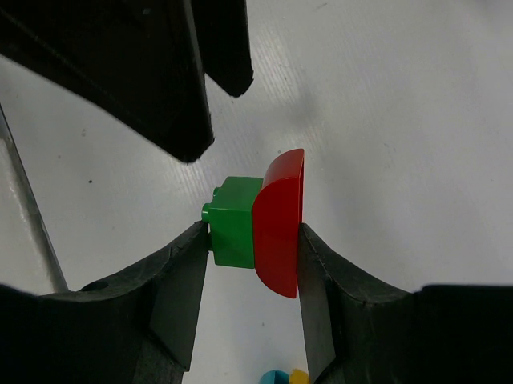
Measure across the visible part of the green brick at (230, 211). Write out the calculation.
Physical span ≈ 4.2 cm
Endpoints: (225, 265), (234, 177)
Span in the image = √((234 - 225)² + (265 - 177)²) = 88 px
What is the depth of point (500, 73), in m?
0.315
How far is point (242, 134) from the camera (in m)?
0.338
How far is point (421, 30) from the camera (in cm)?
32.2
